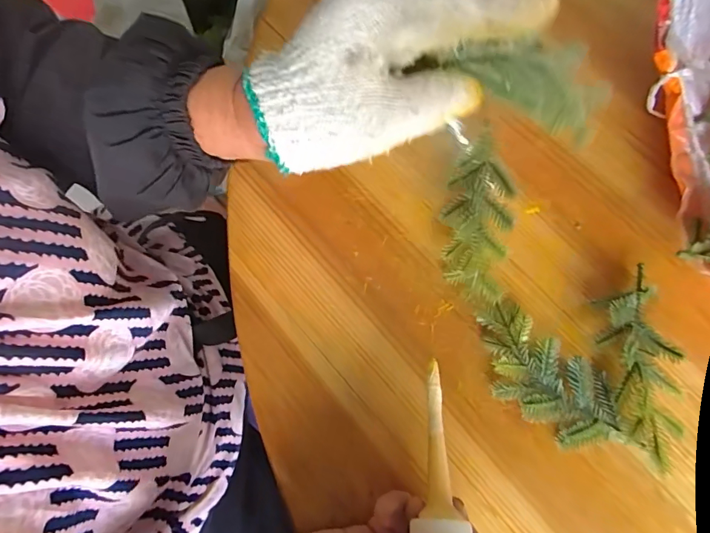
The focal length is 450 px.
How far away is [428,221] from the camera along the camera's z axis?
0.326 meters

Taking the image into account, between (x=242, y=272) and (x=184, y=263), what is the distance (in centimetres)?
14.3

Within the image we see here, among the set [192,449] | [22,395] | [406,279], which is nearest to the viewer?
[22,395]

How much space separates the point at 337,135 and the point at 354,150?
1.4cm

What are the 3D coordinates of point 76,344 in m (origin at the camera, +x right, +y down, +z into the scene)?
(-0.149, 0.042, 0.238)

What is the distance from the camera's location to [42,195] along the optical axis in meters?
0.236

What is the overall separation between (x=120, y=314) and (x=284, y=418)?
0.383ft

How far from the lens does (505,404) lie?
289 millimetres

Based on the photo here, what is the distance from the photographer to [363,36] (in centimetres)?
21.3

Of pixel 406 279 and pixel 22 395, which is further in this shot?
pixel 406 279

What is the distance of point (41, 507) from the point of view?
0.219m

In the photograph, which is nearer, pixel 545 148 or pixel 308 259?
pixel 308 259

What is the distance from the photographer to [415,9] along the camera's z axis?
21.0cm

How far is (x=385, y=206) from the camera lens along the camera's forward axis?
0.331m

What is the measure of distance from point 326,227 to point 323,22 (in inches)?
5.52

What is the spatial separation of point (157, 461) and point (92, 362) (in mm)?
100

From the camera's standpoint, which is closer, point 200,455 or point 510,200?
point 510,200

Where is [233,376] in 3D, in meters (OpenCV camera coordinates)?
(-0.107, 0.097, 0.395)

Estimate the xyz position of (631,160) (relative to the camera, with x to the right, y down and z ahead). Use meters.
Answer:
(0.216, -0.083, 0.349)

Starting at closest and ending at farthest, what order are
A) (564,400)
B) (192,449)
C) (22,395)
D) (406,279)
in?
1. (22,395)
2. (564,400)
3. (406,279)
4. (192,449)

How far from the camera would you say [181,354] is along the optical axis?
34.0 centimetres

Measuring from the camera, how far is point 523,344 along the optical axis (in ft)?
0.928

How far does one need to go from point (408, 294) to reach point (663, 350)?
0.535ft
